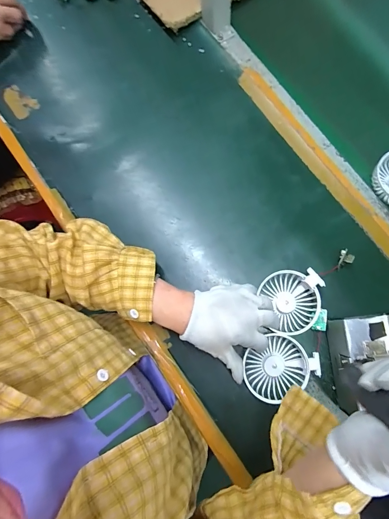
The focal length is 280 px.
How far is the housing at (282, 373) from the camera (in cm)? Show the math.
Edges: (243, 368), (320, 368)
Actual size ~ 10.8 cm
Size in pixels = 320 - 243 = 77 px
Distance from the camera = focal length * actual size / size in pixels = 280 * 10.8 / 77 = 39.3 cm
